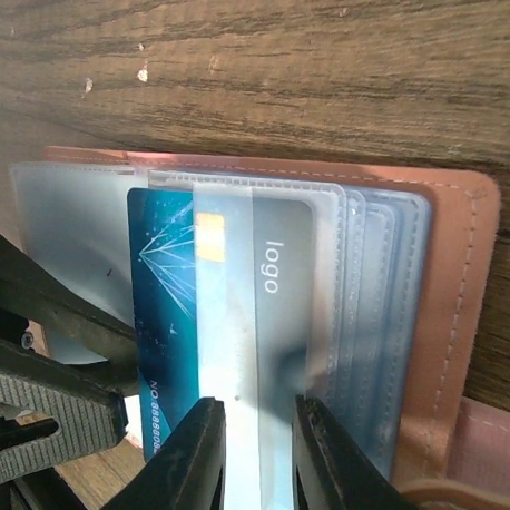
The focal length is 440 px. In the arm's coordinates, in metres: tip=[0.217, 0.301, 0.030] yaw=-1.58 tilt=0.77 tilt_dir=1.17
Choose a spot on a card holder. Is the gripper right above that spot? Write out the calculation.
Card holder: pixel (457, 278)
Spot straight below the gripper: (276, 414)
Offset right in the picture ≈ 0.035 m
Offset up in the picture ≈ 0.035 m
Picture right, in the arm's axes = (cos(yaw), sin(yaw)) = (cos(-1.58), sin(-1.58)) = (-0.009, -1.000)
Picture up, in the arm's axes = (-sin(yaw), cos(yaw)) = (1.000, -0.009)
Move = offset right × picture right + offset up × picture up = 0.035 × (-0.009, -1.000) + 0.035 × (1.000, -0.009) = (0.035, -0.035) m
Target = tip + move = (0.217, 0.301) + (0.035, -0.035) = (0.252, 0.266) m
Length of the move = √(0.035² + (-0.035)²) = 0.049 m
Lined up (within 0.02 m)? 0.049 ≥ 0.02, so no
